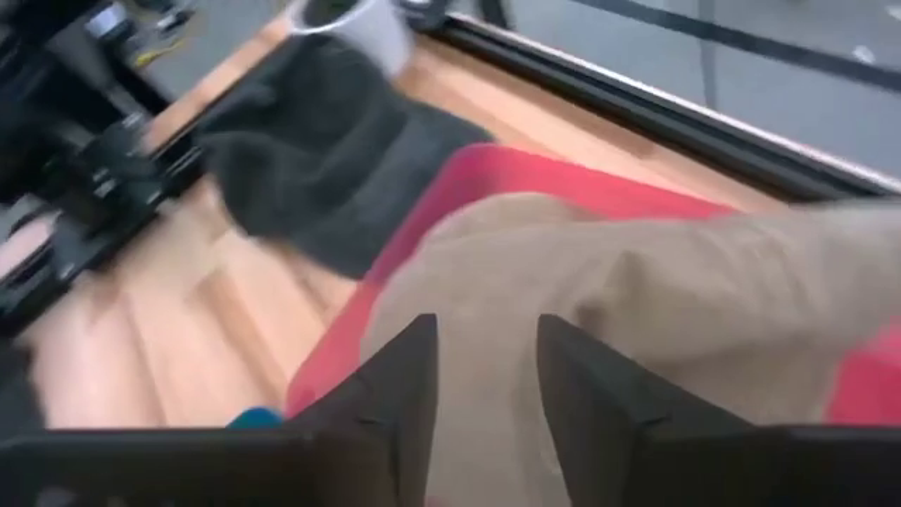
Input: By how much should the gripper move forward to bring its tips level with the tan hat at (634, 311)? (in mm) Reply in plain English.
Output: In the pointing direction, the distance still to close between the jaws and the tan hat at (634, 311) is 59 mm.
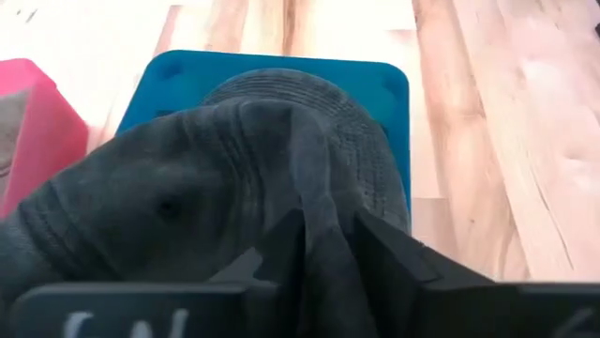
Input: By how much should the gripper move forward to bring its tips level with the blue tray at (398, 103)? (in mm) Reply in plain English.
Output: In the pointing direction, the distance still to close between the jaws and the blue tray at (398, 103) is 123 mm.
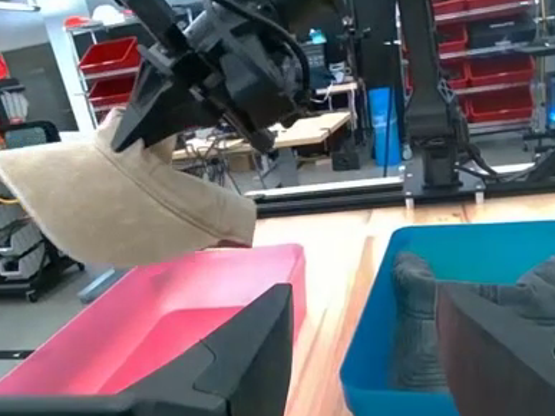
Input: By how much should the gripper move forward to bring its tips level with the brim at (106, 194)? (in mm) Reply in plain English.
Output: In the pointing direction, the distance still to close between the jaws and the brim at (106, 194) is 241 mm.
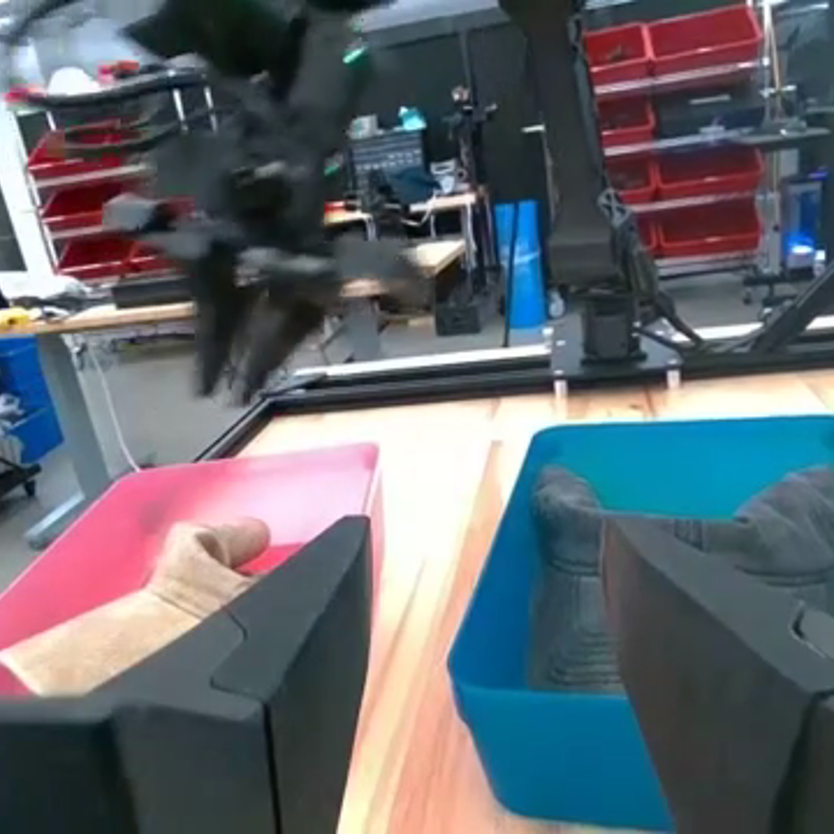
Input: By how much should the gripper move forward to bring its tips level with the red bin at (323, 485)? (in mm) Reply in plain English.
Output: In the pointing direction, the distance still to close between the jaws and the red bin at (323, 485) is 372 mm.
